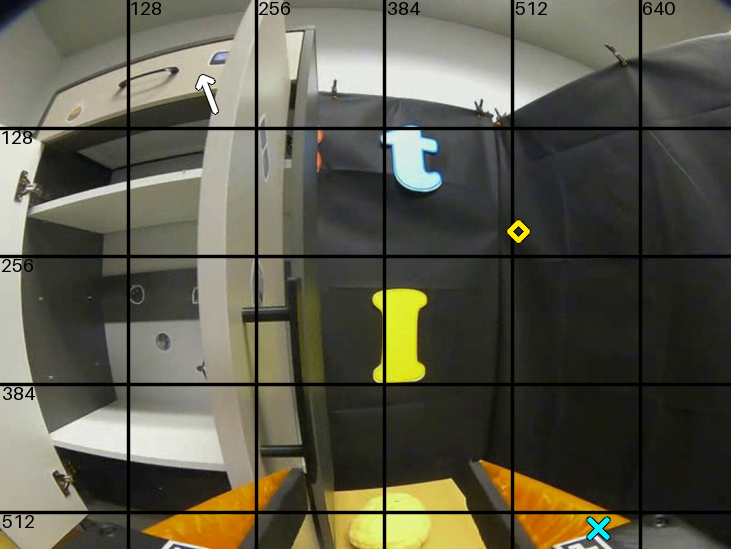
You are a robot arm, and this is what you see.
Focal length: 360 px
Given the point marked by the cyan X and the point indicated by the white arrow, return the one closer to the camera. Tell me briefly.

Should be the point marked by the cyan X.

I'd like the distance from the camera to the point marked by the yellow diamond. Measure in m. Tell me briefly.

1.027 m.

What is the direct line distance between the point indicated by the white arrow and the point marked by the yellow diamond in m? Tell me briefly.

Estimated: 0.967 m.

